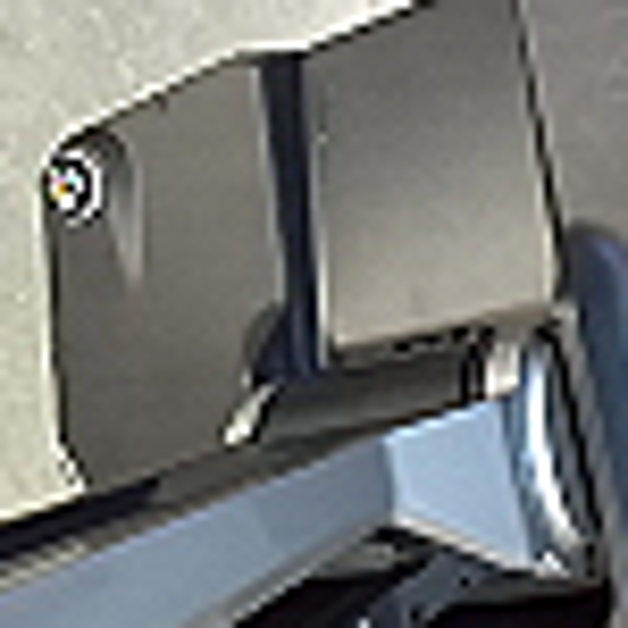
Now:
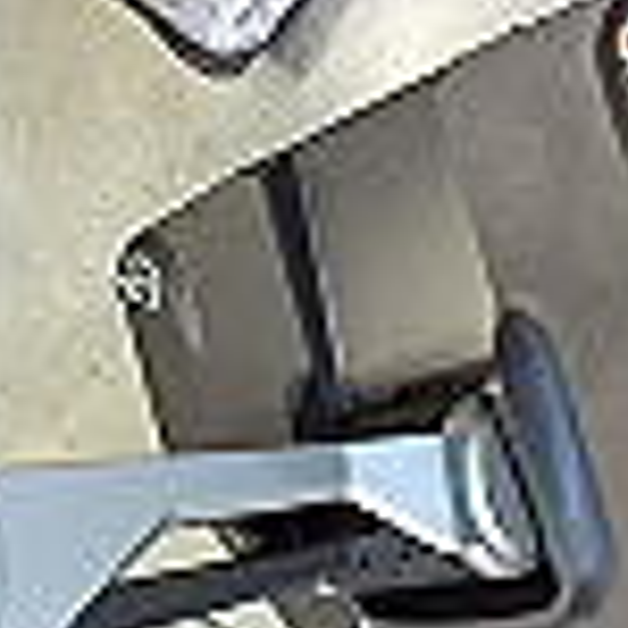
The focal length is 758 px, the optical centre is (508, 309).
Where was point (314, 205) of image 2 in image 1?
[321, 111]
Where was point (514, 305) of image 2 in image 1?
[588, 219]
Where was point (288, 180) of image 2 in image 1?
[294, 79]
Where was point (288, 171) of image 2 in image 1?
[296, 70]
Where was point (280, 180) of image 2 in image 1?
[283, 77]
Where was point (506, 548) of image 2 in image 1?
[562, 530]
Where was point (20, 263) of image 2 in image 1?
out of view
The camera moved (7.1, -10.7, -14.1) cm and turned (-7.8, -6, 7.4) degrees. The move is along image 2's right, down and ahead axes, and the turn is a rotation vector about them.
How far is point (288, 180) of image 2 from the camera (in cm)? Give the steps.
Same point in image 1: (294, 79)
Lens distortion: small
With the camera's turn undone = (294, 79) rotated by (7.8, 6, -7.4) degrees = (334, -5)
Shift in y = -5 - 180 = -185 px
Pixels from centre = -5 - 309 = -314 px
Depth = (focal length * move down - pixels from centre * move ahead) / shift = (758 * (-10.7) - (-314) * (-14.1)) / (-185) = (-8110.6 - 4427.4) / (-185) = -12538 / (-185) = 67.8 cm
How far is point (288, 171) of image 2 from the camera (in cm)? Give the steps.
Same point in image 1: (296, 70)
Lens distortion: small
With the camera's turn undone = (296, 70) rotated by (7.8, 6, -7.4) degrees = (335, -15)
Shift in y = -15 - 171 = -186 px
Pixels from centre = -15 - 309 = -324 px
Depth = (focal length * move down - pixels from centre * move ahead) / shift = (758 * (-10.7) - (-324) * (-14.1)) / (-186) = (-8110.6 - 4568.4) / (-186) = -12679 / (-186) = 68.2 cm
